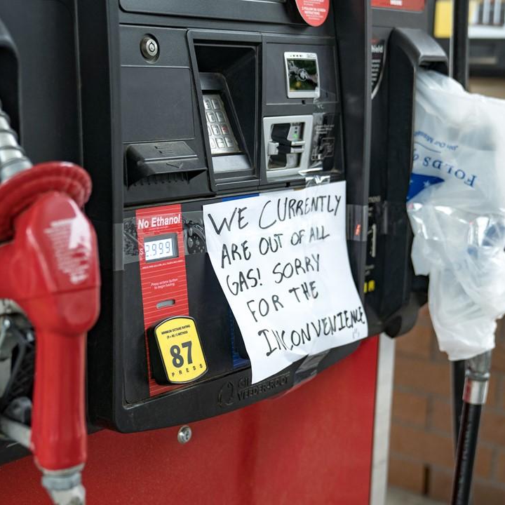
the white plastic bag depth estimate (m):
2.01
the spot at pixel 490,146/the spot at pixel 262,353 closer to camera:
spot at pixel 262,353
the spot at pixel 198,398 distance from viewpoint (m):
1.67
